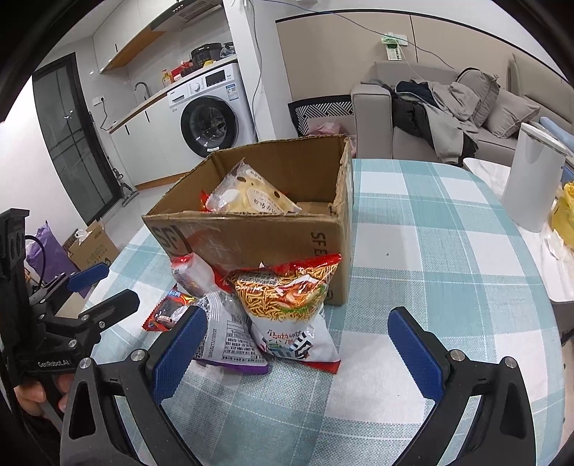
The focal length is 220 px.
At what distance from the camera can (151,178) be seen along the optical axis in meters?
2.107

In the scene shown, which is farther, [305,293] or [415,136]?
[415,136]

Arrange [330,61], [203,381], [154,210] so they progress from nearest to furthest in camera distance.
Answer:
[203,381] < [154,210] < [330,61]

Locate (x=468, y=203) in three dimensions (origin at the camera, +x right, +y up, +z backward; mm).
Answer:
(296, 78, -291)

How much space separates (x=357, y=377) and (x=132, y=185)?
322.4 centimetres

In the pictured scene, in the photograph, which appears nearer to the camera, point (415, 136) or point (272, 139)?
point (415, 136)

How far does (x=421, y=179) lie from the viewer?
362 mm

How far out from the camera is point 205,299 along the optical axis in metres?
0.168

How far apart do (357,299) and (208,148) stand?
184.8cm

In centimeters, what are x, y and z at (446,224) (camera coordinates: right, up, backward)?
(21.8, 3.4, -26.8)

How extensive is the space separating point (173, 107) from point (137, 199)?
4.413ft

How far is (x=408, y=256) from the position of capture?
0.805 ft

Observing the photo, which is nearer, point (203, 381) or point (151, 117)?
point (203, 381)

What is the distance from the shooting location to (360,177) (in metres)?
0.398

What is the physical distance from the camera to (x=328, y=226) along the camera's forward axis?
5.54 inches

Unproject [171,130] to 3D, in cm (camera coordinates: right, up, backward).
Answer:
(-116.7, 109.2, -158.3)

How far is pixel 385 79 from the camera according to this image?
1.246 metres

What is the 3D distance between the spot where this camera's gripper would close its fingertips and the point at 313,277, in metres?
0.029

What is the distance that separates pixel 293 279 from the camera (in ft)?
0.511

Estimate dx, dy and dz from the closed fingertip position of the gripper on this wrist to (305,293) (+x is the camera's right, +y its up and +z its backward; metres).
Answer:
(0.004, 0.006, -0.019)

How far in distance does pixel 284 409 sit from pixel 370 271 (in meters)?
0.172

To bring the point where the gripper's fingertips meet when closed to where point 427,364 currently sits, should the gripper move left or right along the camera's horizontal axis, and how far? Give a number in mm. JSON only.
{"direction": "right", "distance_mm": 48}

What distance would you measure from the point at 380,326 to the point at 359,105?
1.245 metres

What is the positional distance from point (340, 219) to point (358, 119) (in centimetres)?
126.8

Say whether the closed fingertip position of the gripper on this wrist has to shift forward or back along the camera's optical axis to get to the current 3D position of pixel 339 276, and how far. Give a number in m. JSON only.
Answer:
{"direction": "forward", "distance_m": 0.048}

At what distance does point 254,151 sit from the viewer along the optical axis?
297 millimetres

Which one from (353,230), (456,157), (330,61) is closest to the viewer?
(353,230)
